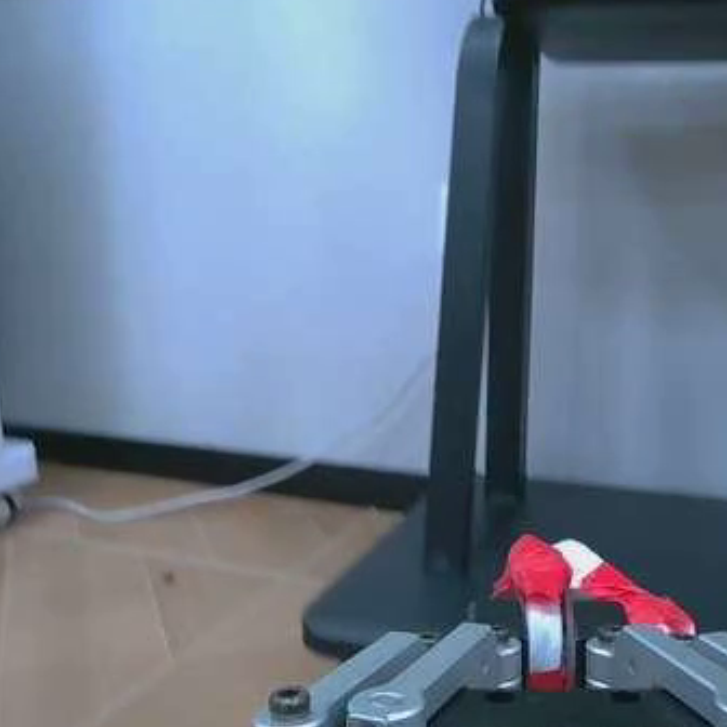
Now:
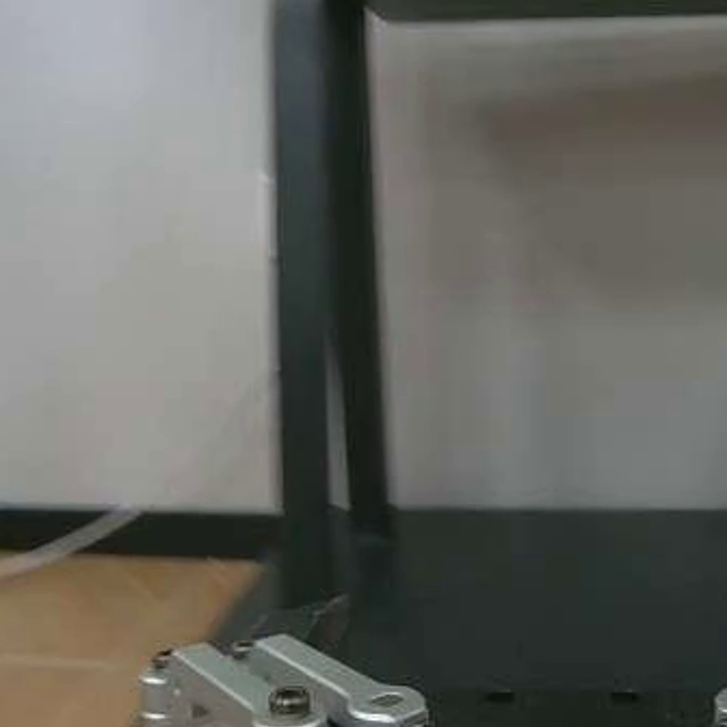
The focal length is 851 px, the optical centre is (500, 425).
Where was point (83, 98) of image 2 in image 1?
[303, 118]
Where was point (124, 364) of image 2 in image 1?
[315, 338]
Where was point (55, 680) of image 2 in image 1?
[245, 582]
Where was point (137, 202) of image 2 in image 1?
[338, 204]
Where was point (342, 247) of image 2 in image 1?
[501, 251]
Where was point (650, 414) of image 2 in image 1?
out of view
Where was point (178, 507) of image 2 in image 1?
[347, 462]
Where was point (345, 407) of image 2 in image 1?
[492, 385]
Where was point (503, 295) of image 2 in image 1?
[637, 300]
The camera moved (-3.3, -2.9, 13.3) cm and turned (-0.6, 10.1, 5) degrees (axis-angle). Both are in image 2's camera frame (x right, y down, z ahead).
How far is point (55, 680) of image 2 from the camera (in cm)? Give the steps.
In image 1: (245, 582)
Lens distortion: small
Without the rotation = (245, 582) rotated by (0.6, -10.1, -5) degrees = (87, 614)
Disparity in y = 614 − 680 = -66 px
Pixels from centre = 614 − 425 = 189 px
Depth = (focal length × move down − pixels from centre × move ahead) ÷ disparity = (851 × (-2.9) − 189 × 13.3) ÷ (-66) = (-2467.9 − 2513.7) ÷ (-66) = -4981.6 ÷ (-66) = 75.5 cm
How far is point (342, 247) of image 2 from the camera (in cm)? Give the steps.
In image 1: (501, 251)
Lens distortion: small
Without the rotation = (501, 251) rotated by (0.6, -10.1, -5) degrees = (333, 246)
Disparity in x = 333 − 342 = -9 px, too small to triangulate
Depth ≈ 74.6 cm
